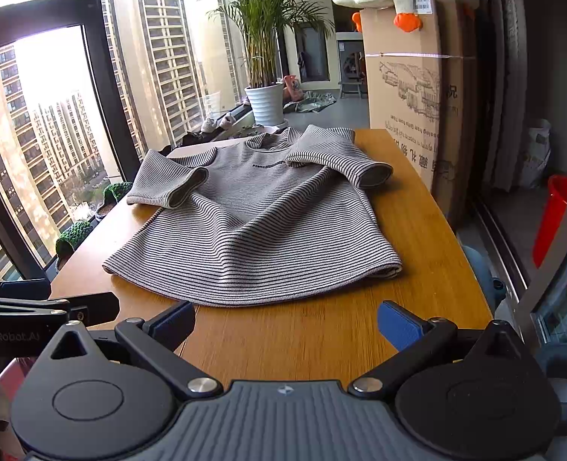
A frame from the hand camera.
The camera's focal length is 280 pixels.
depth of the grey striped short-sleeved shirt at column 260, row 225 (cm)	29.4
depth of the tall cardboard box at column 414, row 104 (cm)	80.0
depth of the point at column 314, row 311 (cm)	22.9
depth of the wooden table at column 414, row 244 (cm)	27.6
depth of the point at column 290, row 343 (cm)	20.5
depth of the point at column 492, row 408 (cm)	3.7
